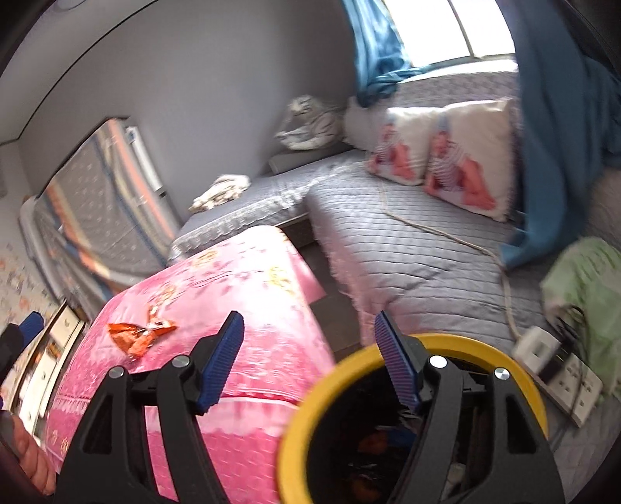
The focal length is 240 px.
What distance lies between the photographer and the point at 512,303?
31.5cm

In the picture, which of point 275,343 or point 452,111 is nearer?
point 275,343

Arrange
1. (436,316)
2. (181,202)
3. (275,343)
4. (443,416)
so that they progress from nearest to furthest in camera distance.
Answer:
(443,416), (275,343), (436,316), (181,202)

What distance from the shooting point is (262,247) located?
22.60 inches

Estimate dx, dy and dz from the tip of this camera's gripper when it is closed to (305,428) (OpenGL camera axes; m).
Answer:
(-0.006, -0.143, -0.064)

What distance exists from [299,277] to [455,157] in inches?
25.77

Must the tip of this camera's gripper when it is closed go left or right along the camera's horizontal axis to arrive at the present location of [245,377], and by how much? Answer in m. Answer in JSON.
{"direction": "left", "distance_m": 0.081}

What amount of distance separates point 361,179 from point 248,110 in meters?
1.496

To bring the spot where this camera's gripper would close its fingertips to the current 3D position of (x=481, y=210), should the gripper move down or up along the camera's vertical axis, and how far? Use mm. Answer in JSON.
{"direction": "up", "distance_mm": 163}

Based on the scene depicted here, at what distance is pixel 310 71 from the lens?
71.92 inches

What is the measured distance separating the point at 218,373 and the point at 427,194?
3.004 feet

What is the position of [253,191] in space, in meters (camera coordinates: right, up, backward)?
(-0.421, 0.444, -1.693)

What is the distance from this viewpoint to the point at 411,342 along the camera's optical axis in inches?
3.45

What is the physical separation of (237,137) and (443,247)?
2090mm

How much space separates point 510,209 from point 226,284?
0.781 meters

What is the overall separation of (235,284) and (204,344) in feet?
1.191

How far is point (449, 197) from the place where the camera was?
0.700m

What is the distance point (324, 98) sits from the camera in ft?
6.394

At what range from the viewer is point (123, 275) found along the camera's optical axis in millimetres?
1802

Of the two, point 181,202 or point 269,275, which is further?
point 181,202

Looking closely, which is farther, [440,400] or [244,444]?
[244,444]

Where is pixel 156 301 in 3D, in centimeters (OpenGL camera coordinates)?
(-38.8, -12.6, -50.2)

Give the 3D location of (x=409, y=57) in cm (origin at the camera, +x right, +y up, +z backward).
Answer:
(73.2, 143.8, -120.8)

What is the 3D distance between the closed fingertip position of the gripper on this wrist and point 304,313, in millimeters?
372

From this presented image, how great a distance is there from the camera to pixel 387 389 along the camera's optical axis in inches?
9.88

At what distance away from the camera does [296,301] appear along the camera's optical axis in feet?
1.560

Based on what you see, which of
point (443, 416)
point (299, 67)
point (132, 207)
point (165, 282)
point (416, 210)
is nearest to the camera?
point (443, 416)
